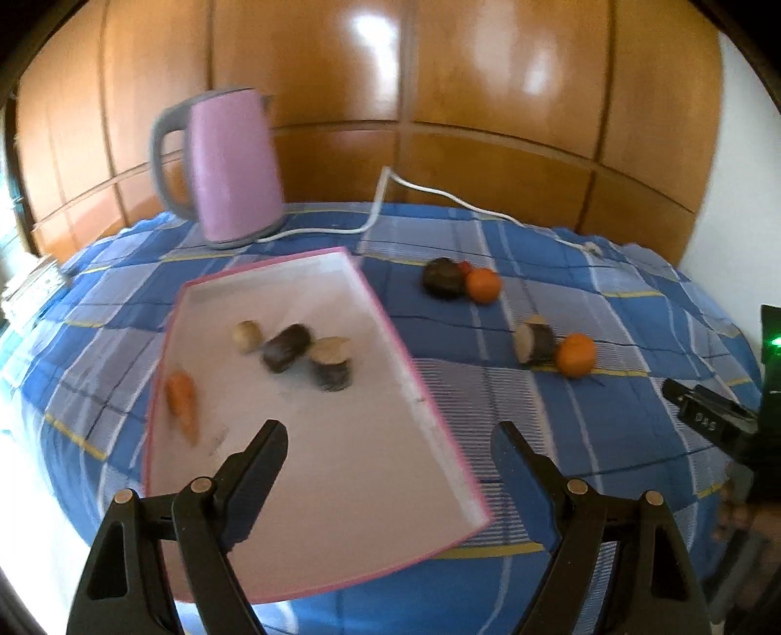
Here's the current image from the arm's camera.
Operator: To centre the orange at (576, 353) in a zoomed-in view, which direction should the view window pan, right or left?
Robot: right
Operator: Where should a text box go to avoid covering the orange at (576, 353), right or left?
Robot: left
